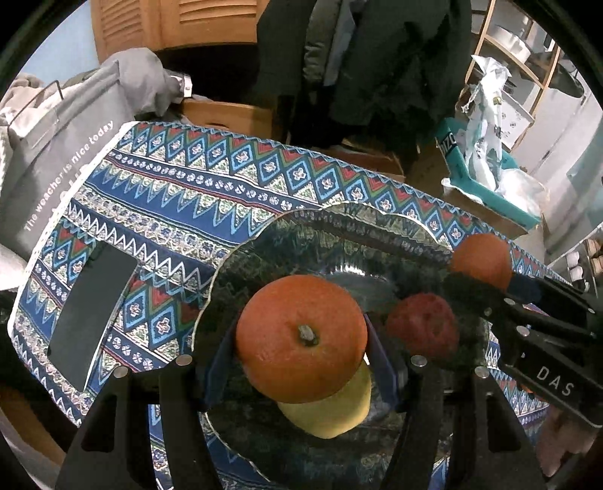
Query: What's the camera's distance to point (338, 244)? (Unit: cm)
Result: Its depth is about 22.9cm.
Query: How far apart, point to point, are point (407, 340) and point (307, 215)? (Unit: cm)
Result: 12.9cm or so.
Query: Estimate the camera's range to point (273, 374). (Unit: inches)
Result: 3.1in.
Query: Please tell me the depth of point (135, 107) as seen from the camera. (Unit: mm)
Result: Somewhere near 388mm.
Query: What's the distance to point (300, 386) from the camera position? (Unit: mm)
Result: Somewhere near 79mm.
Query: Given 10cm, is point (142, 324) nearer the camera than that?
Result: nope
